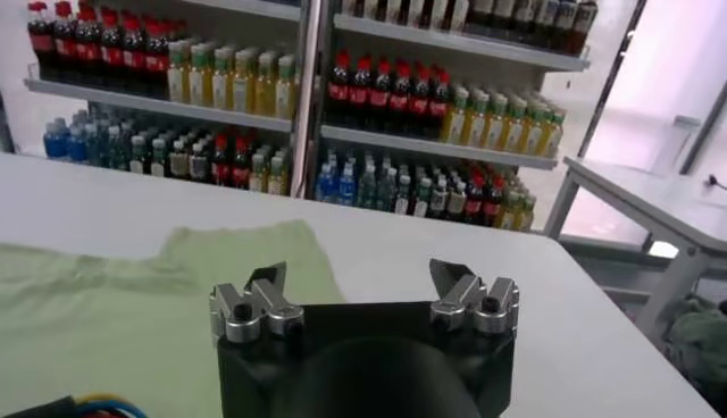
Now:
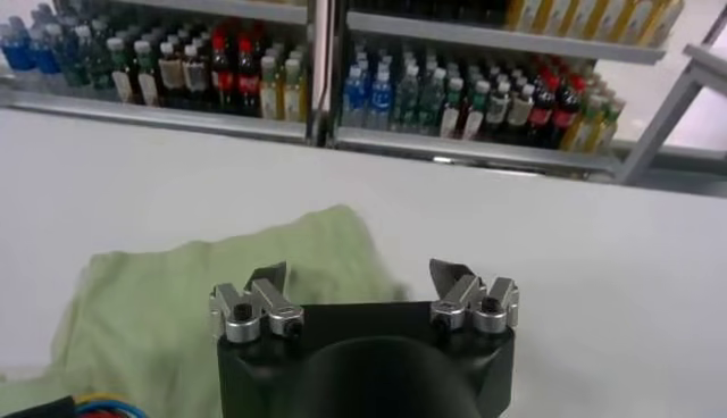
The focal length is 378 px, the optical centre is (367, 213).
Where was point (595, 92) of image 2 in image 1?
[515, 189]
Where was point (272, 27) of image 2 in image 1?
[262, 134]
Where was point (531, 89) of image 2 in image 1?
[463, 185]
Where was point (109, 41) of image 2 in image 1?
[133, 138]
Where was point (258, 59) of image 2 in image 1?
[250, 156]
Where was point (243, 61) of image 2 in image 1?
[238, 157]
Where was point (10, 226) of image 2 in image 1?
[124, 217]
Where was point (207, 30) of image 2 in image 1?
[211, 133]
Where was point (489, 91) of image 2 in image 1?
[431, 185]
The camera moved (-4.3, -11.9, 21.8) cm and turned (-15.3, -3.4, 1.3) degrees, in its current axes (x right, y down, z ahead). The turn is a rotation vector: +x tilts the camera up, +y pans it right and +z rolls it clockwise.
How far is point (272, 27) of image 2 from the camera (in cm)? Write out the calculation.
Same point in image 1: (262, 134)
Lens distortion: small
Without the rotation = (262, 134) rotated by (15.3, 3.4, -1.3) degrees = (274, 24)
Disparity in y = 24 - 27 = -3 px, too small to triangulate
Depth by eye ~ 119.4 cm
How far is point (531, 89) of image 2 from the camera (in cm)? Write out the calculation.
Same point in image 1: (463, 185)
Lens distortion: small
Without the rotation = (463, 185) rotated by (15.3, 3.4, -1.3) degrees = (492, 75)
Disparity in x = 492 - 531 = -39 px
Pixels from centre = 492 - 367 = 125 px
Depth = (focal length * move right - pixels from centre * move ahead) / disparity = (378 * (-4.3) - 125 * 21.8) / (-39) = (-1625.4 - 2725) / (-39) = -4350.4 / (-39) = 111.5 cm
